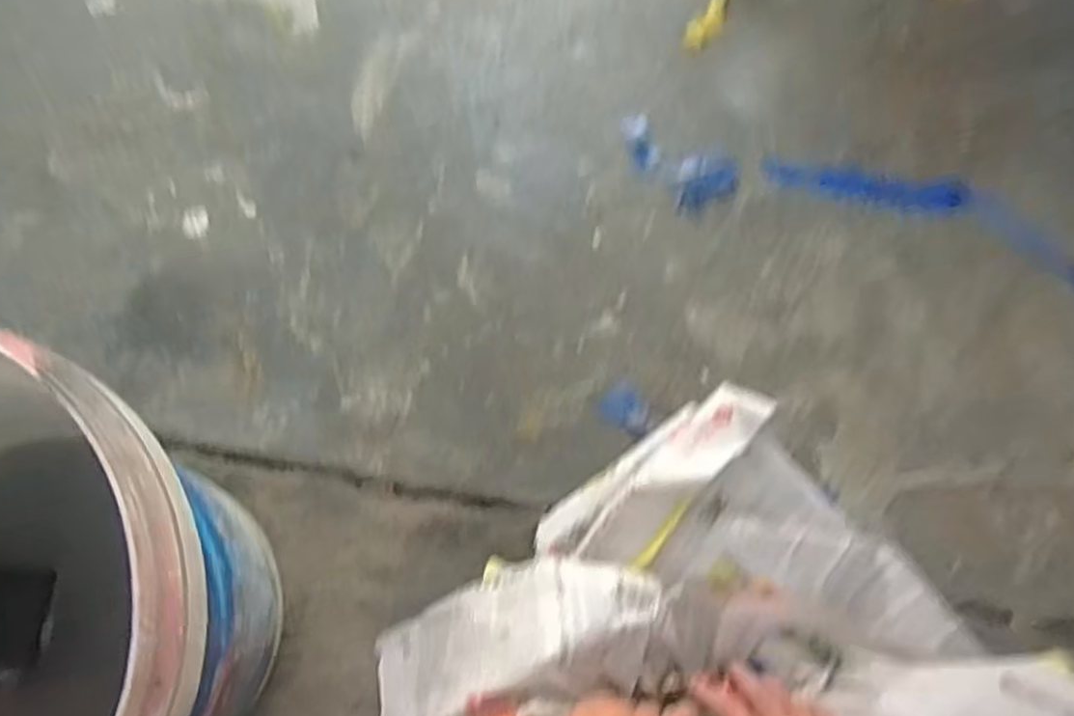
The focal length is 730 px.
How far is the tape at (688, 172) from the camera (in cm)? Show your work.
Edges: (621, 127), (738, 184)
Physical size ≈ 13.7 cm
Size in the image = √((738 − 621)² + (184 − 127)²) = 130 px
Distance = focal length × physical size / size in the image = 730 × 13.7 / 130 = 76.9 cm
